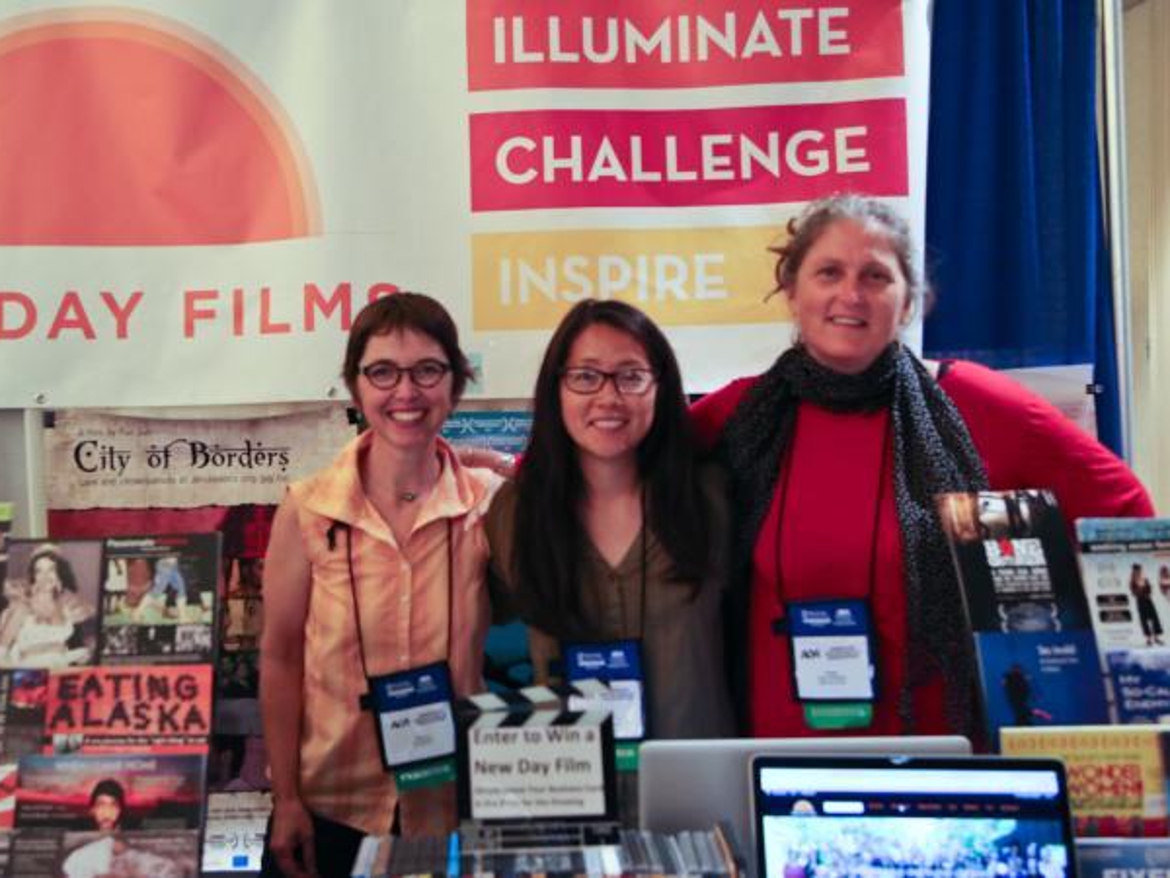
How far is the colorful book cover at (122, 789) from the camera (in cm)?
168.3
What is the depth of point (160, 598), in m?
1.836
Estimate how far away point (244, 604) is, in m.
2.898
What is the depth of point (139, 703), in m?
1.765
